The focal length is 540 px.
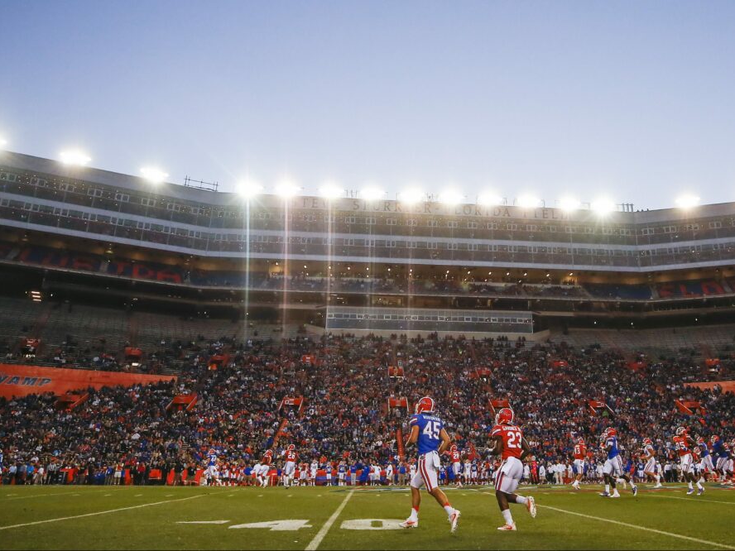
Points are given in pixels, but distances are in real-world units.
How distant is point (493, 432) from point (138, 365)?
4171cm

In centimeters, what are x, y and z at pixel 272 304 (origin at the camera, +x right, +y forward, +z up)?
(-1002, 5844, -314)

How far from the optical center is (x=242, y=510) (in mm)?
13454

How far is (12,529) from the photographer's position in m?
9.23

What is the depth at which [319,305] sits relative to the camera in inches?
2289

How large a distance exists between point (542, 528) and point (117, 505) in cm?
1105

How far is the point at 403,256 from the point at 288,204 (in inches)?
536

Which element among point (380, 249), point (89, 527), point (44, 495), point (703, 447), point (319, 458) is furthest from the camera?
point (380, 249)

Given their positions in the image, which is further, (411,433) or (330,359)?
(330,359)

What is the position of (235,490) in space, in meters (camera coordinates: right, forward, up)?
(-5.80, 24.34, -9.50)

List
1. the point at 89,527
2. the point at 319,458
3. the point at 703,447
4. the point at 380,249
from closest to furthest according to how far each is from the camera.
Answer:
the point at 89,527, the point at 703,447, the point at 319,458, the point at 380,249

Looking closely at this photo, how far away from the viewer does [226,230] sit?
57.7 m

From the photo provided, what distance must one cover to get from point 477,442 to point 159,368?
26352mm

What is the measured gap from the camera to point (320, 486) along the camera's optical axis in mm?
30561

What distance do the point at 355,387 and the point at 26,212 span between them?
35417 mm

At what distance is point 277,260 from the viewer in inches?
2254

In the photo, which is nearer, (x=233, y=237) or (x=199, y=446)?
(x=199, y=446)

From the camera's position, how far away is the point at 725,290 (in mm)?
54740

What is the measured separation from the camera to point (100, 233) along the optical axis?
176ft

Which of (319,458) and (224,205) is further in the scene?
(224,205)

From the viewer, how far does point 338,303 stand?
194 feet

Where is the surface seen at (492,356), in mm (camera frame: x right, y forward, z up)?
(11701, 49967, -7562)

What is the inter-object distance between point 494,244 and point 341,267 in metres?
16.9
